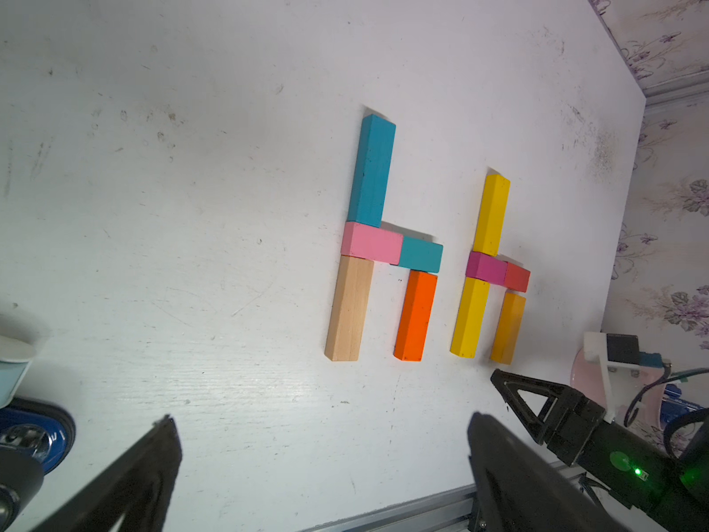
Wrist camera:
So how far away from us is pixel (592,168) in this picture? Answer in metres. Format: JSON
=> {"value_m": 0.547}
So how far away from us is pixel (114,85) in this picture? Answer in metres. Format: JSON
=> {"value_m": 0.167}
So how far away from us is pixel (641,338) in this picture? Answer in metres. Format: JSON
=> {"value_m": 0.670}
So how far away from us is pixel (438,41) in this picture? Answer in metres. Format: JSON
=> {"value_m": 0.312}
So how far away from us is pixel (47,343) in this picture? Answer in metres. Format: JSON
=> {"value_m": 0.163}
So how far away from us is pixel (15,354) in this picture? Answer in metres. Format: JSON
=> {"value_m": 0.144}
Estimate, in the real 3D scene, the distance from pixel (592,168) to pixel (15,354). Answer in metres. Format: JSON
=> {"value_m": 0.740}
